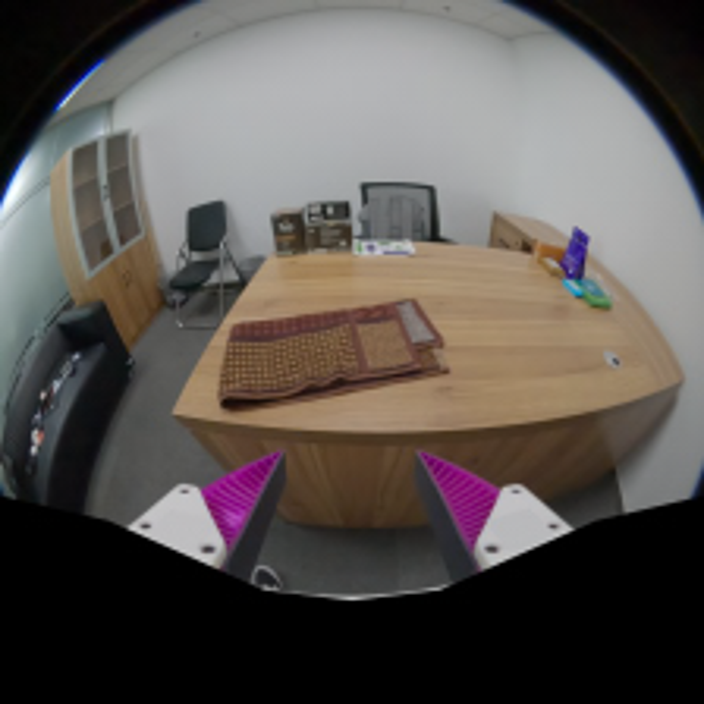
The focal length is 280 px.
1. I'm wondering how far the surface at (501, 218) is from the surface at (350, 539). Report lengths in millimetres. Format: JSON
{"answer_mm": 1795}
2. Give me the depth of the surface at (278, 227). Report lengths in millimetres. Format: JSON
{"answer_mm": 764}
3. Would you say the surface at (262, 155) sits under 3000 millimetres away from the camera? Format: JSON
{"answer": true}
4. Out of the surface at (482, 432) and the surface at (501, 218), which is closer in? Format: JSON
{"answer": "surface at (482, 432)"}
